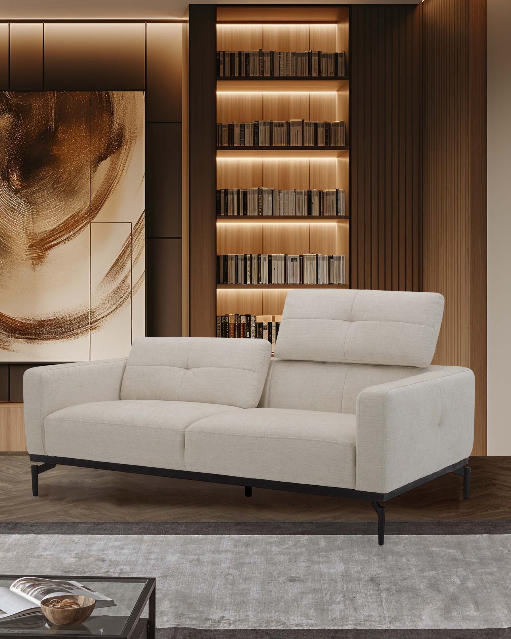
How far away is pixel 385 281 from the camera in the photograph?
489cm

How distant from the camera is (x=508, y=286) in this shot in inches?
159

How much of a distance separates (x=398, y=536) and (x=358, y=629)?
827mm

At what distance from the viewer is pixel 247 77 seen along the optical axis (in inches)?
189

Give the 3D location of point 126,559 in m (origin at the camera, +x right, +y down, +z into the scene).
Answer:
(-0.46, 0.85, 2.38)

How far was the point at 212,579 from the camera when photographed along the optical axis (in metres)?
2.20

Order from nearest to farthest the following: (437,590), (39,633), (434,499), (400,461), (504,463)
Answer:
1. (39,633)
2. (437,590)
3. (400,461)
4. (434,499)
5. (504,463)

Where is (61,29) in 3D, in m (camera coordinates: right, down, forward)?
(-1.52, -2.26, 5.24)

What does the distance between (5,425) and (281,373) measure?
8.82 feet

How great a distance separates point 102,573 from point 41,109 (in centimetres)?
390

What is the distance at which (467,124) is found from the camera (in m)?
4.11

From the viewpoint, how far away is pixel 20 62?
522 centimetres

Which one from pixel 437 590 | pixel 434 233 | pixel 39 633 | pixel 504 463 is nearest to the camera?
pixel 39 633

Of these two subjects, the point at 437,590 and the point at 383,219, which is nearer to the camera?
the point at 437,590

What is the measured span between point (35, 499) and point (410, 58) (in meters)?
3.87

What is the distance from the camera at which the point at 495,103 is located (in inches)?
160

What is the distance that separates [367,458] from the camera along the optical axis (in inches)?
101

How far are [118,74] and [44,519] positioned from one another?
3.68 meters

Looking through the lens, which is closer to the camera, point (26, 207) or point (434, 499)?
point (434, 499)

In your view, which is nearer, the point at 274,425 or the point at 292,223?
the point at 274,425

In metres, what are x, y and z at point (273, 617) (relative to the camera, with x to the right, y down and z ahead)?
(0.05, 0.86, 1.93)

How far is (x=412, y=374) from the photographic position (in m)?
3.14

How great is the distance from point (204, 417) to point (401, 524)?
3.18 feet
